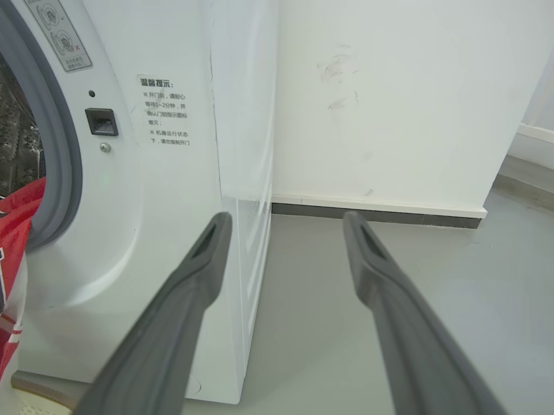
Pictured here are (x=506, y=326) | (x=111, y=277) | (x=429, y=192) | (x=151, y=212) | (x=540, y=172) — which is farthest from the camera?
(x=540, y=172)

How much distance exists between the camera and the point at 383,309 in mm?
77

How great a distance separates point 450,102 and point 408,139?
139 mm

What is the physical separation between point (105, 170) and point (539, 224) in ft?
4.237

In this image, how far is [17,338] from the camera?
298mm

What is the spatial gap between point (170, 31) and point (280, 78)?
627 millimetres

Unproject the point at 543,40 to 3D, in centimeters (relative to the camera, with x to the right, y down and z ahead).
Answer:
(64.7, -40.7, 64.4)

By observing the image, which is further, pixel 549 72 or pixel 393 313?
pixel 549 72

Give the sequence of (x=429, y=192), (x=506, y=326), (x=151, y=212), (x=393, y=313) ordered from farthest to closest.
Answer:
(x=429, y=192)
(x=506, y=326)
(x=151, y=212)
(x=393, y=313)

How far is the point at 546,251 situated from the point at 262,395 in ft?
3.114

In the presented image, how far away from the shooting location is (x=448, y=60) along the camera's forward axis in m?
0.692

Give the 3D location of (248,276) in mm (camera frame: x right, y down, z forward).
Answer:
(-43, 105, 437)

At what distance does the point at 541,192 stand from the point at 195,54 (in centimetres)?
140.3

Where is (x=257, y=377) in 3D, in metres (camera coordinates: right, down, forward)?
(-0.037, 0.318, 0.536)

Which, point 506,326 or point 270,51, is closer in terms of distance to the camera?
point 270,51

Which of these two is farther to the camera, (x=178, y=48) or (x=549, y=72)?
(x=549, y=72)

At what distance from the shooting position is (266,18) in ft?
1.374

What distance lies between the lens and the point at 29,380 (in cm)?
49.8

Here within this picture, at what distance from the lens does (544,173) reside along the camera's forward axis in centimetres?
117.7

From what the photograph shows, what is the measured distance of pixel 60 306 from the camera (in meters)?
0.358

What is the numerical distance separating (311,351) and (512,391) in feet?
1.255

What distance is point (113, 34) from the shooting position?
0.182 meters

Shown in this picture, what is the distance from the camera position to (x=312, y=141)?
84.2 cm
